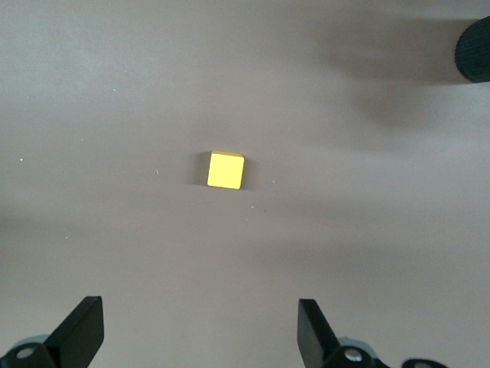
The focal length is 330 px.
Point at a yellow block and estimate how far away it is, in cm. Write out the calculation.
Location: (226, 165)
Endpoints: (223, 186), (228, 153)
Size in pixels = sqrt((228 - 223)^2 + (186 - 153)^2) = 33 px
True size ≈ 5.1 cm
Distance = focal length * true size / size in pixels = 330 * 5.1 / 33 = 51.0 cm
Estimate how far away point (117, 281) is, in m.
0.584
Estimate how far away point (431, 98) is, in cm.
53.6
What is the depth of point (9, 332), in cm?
59.8
